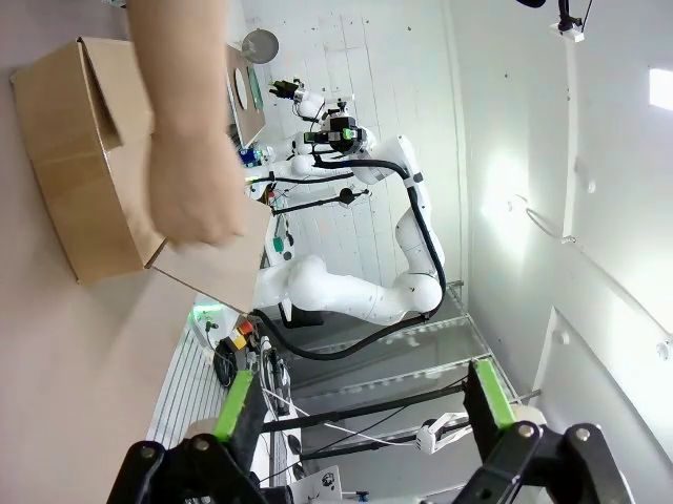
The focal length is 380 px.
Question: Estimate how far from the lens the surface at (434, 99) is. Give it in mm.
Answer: That's 3101 mm.

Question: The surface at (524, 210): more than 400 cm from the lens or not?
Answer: Nope

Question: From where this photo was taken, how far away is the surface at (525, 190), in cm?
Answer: Around 271.9 cm.

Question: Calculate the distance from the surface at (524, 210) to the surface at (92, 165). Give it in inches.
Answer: Somewhere around 118.8 in.

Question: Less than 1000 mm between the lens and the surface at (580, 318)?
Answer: Nope

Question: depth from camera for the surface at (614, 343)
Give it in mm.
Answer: It's roughly 2010 mm from the lens.

